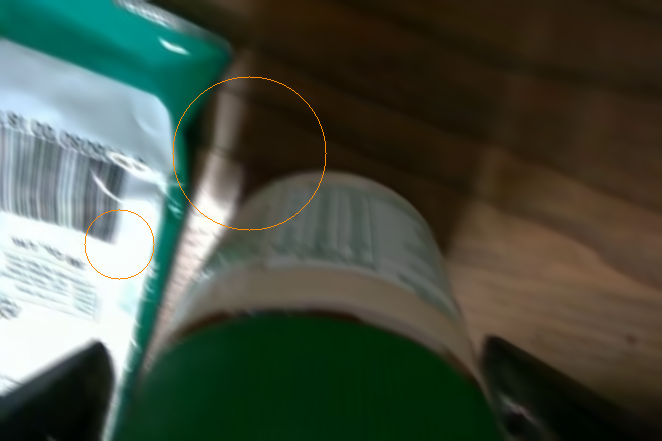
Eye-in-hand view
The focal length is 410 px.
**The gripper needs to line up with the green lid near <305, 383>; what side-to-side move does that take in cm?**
right by 0.3

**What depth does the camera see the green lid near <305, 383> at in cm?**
5.6

